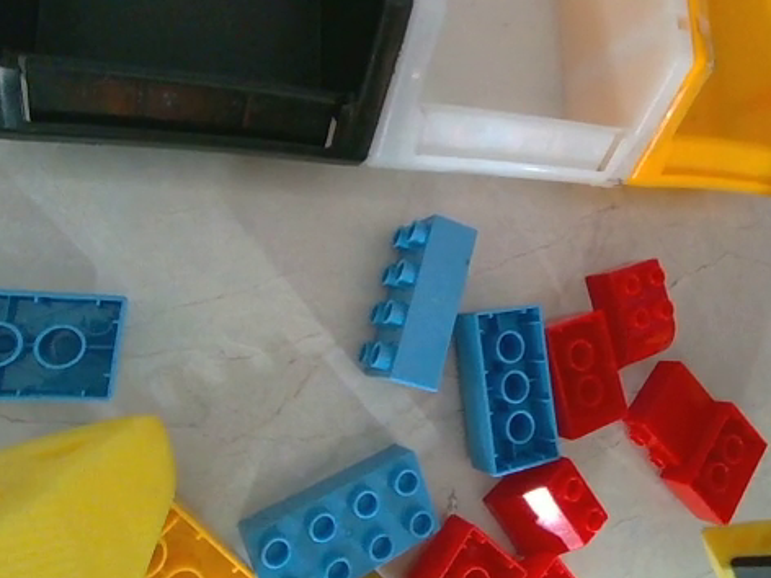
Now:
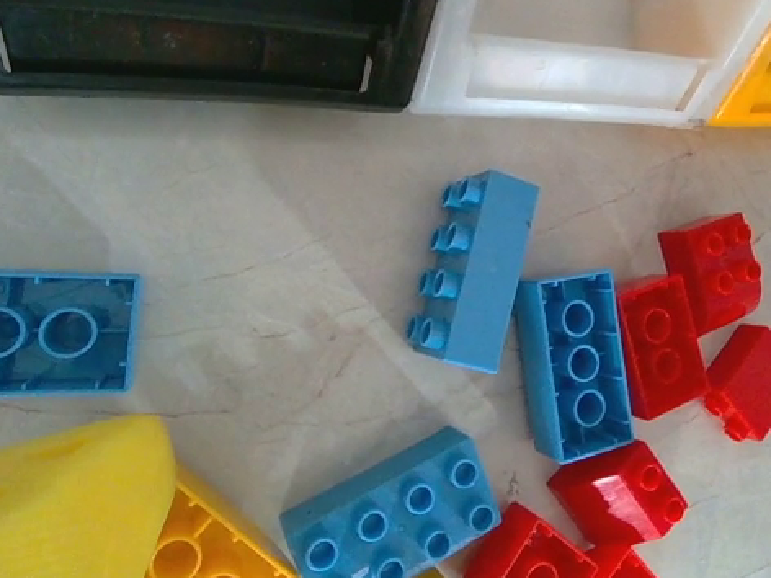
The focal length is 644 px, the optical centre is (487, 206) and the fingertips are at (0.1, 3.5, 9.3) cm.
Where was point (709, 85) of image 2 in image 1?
[625, 150]
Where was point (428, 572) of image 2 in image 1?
[372, 575]
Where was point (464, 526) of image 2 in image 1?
[406, 531]
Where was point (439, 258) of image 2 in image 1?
[389, 292]
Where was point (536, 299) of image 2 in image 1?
[474, 328]
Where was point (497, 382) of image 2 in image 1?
[439, 406]
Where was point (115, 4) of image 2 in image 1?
[121, 68]
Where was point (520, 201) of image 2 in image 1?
[460, 242]
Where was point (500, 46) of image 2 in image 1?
[446, 113]
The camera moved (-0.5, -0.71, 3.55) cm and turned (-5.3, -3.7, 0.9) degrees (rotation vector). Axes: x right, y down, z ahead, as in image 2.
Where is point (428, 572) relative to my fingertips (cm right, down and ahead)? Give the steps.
In image 1: (372, 575)
Lens distortion: small
With the camera's turn undone = (372, 575) rotated by (5.3, 3.7, -0.9) degrees = (424, 498)
Disparity in y = 498 − 572 = -74 px
Pixels from centre = 498 − 206 = 292 px
Depth = (focal length × move down − pixels from centre × move ahead) ÷ disparity = (644 × (-0.71) − 292 × 3.55) ÷ (-74) = (-457.24 − 1036.6) ÷ (-74) = -1493.84 ÷ (-74) = 20.2 cm
Right of the camera ≈ -1.9 cm
Down from the camera ≈ 11.6 cm
From the fingertips = (right, down, depth) − fingertips = (-1.9, 11.6, 20.2) − (0.1, 3.5, 9.3) = (-2.0, 8.1, 10.9) cm
Between the fingers? no
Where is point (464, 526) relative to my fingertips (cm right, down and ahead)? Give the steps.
In image 1: (406, 531)
Lens distortion: small
With the camera's turn undone = (406, 531) rotated by (5.3, 3.7, -0.9) degrees = (455, 459)
Disparity in y = 459 − 526 = -67 px
Pixels from centre = 459 − 206 = 253 px
Depth = (focal length × move down − pixels from centre × move ahead) ÷ disparity = (644 × (-0.71) − 253 × 3.55) ÷ (-67) = (-457.24 − 898.15) ÷ (-67) = -1355.39 ÷ (-67) = 20.2 cm
Right of the camera = (x − centre x) × depth ÷ focal length = (464 − 487) × 20.2 ÷ 644 = -0.7 cm
Down from the camera = (y − centre y) × depth ÷ focal length = (526 − 206) × 20.2 ÷ 644 = 10.0 cm
From the fingertips = (right, down, depth) − fingertips = (-0.7, 10.0, 20.2) − (0.1, 3.5, 9.3) = (-0.8, 6.5, 10.9) cm
Between the fingers? no
